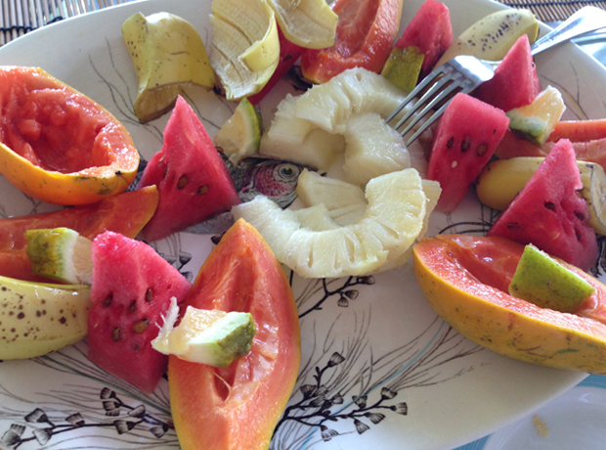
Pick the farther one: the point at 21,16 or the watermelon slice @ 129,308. The point at 21,16, it's more distant.
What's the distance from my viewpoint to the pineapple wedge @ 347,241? That's 27.5 cm.
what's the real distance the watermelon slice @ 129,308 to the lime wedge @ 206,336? Somewhere around 4.4 cm.
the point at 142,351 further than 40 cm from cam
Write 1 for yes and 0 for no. 0
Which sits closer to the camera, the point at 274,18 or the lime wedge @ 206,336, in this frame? The lime wedge @ 206,336 is closer.
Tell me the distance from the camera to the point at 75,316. The depth is 25.0 cm.
